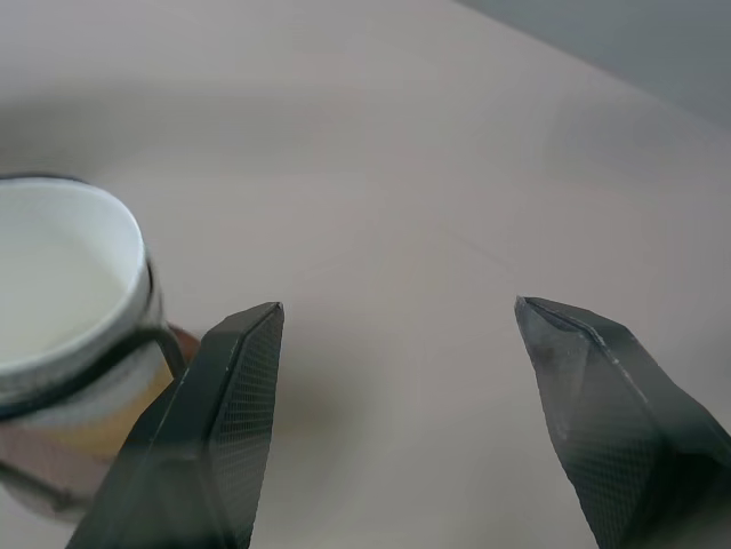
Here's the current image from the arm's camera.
- Depth to the surface at x=251, y=380, please. Answer in centimeters. Tell me briefly.
- From where the picture was taken, the surface at x=251, y=380 is about 7.5cm away.
- How far is the surface at x=224, y=333 located from the surface at x=530, y=348? Answer in centimeters. Tell me briefly.
- distance from the surface at x=224, y=333 to the surface at x=530, y=348 is roughly 6.2cm
- distance from camera to the surface at x=593, y=407? Answer in centimeters. Tell me briefly.
- The range from the camera to the surface at x=593, y=407 is 7.1cm.
- Is the surface at x=530, y=348 less than 6cm out from the lens?
- no
- Would the surface at x=224, y=333 be more than 18cm from the camera in this shot?
- no
